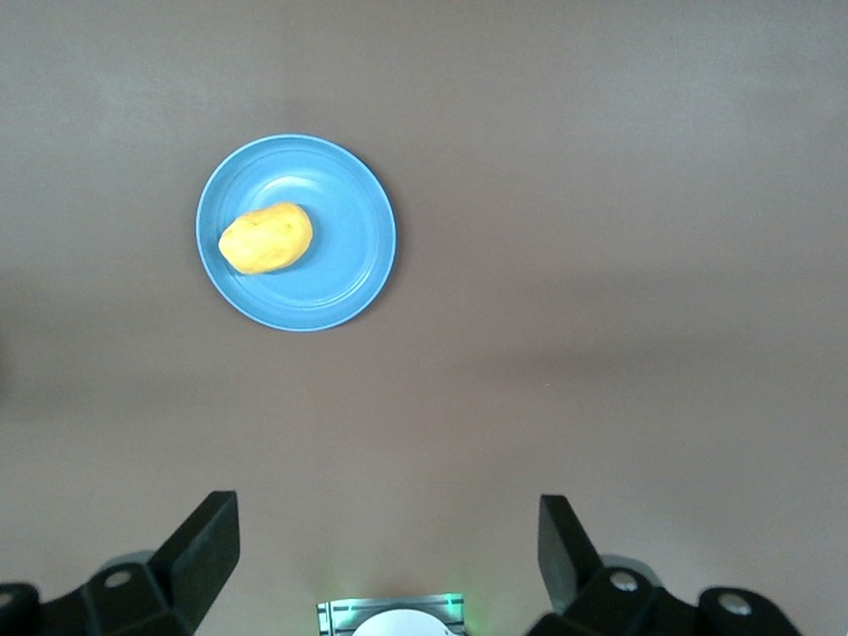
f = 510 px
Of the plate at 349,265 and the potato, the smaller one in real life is the potato.
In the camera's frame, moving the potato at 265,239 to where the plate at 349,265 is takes 7 cm to the right, 2 cm down and 6 cm forward.
